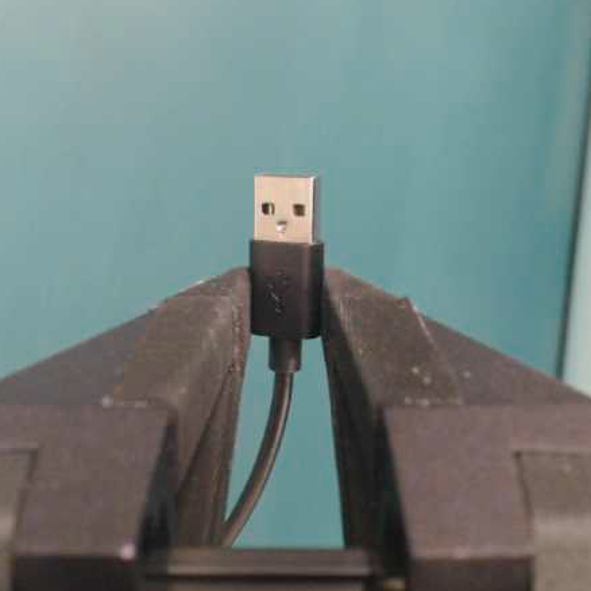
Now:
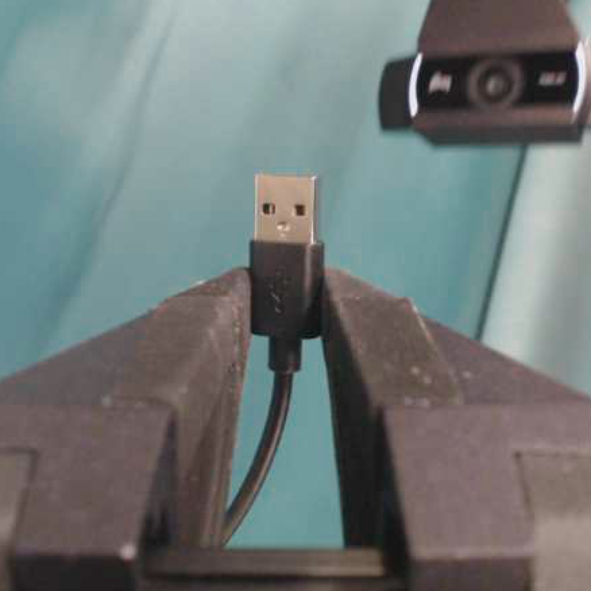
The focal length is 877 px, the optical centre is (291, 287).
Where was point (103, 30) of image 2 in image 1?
out of view
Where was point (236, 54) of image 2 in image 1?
out of view
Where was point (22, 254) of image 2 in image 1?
[4, 107]
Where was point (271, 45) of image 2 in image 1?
out of view
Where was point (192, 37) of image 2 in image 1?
out of view
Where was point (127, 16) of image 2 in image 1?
out of view
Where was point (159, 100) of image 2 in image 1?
out of view
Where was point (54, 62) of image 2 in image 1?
out of view
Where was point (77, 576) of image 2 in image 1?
on the gripper
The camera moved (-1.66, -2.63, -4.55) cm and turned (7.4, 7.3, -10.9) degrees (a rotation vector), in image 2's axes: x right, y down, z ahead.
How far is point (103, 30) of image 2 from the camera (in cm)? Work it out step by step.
Match in image 1: out of view, so can't triangulate
Depth: about 29.8 cm
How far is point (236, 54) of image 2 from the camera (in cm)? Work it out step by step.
Match in image 1: out of view, so can't triangulate
Depth: about 35.4 cm
